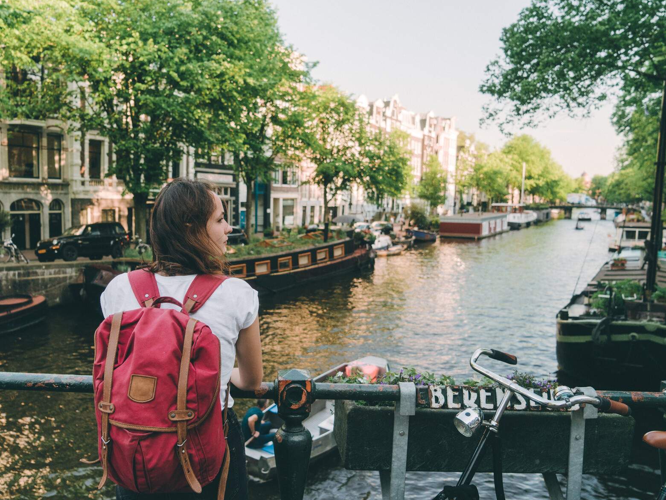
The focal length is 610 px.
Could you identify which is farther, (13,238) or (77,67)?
(13,238)

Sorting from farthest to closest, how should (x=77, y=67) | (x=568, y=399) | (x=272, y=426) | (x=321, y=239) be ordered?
1. (x=321, y=239)
2. (x=77, y=67)
3. (x=272, y=426)
4. (x=568, y=399)

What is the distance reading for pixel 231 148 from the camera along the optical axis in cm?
2347

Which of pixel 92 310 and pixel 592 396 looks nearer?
pixel 592 396

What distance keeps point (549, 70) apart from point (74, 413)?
1260 cm

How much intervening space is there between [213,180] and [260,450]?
32551 millimetres

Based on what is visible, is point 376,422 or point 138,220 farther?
point 138,220

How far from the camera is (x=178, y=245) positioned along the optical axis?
196cm

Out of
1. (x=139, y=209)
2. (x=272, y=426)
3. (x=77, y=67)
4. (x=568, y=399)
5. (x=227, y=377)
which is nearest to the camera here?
(x=227, y=377)

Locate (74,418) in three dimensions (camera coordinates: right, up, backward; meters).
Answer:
(-4.92, -3.21, -11.48)

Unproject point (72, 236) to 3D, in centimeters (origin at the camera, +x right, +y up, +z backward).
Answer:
(-1011, 53, -2340)

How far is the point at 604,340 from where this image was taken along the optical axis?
1288 centimetres

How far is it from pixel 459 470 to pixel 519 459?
0.27 m

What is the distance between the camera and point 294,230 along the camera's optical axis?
37254mm

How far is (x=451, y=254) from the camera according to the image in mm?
44604

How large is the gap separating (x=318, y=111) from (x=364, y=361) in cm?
2848

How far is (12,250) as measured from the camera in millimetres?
20756

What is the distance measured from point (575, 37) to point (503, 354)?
12.8m

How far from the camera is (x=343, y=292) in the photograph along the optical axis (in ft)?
89.2

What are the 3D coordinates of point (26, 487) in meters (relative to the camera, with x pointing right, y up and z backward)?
(-4.61, -3.57, -9.04)

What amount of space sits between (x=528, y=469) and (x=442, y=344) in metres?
16.3

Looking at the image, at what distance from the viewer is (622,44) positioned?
42.5 ft

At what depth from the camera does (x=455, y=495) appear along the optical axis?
2.43 m
